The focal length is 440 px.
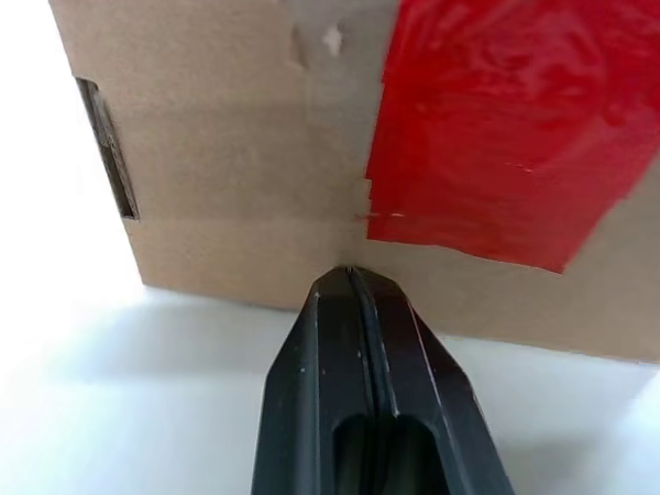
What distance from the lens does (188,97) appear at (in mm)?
73

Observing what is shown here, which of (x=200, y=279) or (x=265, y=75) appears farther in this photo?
(x=200, y=279)

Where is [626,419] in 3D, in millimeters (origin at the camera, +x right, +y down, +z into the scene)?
(68, 40, 99)

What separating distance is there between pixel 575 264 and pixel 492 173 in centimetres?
2.9

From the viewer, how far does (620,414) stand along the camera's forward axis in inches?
3.94

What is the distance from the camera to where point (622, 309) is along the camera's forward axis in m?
0.091

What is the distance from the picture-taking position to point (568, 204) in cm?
7.3

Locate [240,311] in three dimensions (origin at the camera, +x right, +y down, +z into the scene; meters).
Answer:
(-0.023, 0.017, 0.111)

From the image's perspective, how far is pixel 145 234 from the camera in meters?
0.095

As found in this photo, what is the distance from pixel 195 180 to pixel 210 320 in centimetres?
4.1

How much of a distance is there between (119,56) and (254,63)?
0.075 feet

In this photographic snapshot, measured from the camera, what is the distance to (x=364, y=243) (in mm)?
88

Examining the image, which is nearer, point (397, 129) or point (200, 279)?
point (397, 129)

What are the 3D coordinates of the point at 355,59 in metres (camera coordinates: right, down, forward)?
(0.004, -0.027, 0.063)

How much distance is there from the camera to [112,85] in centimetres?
7.3

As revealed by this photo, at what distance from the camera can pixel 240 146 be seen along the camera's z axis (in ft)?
0.253

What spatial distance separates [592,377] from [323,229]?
7.6 centimetres

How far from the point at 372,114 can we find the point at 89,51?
0.047 m

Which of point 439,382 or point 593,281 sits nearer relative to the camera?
point 439,382

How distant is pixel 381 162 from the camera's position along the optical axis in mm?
74

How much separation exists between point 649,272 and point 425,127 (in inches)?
2.10
